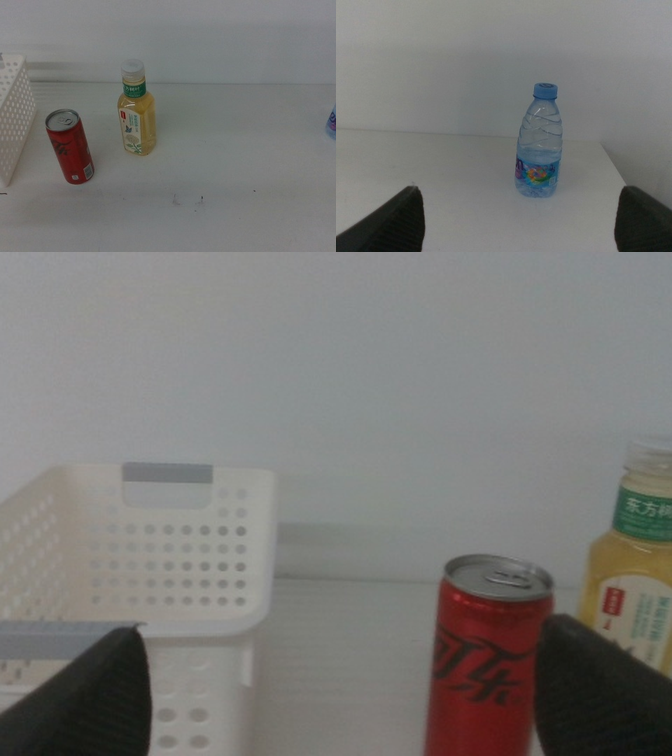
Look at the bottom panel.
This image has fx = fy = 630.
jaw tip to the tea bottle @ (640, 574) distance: 31 centimetres
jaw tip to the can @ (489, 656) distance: 20 centimetres
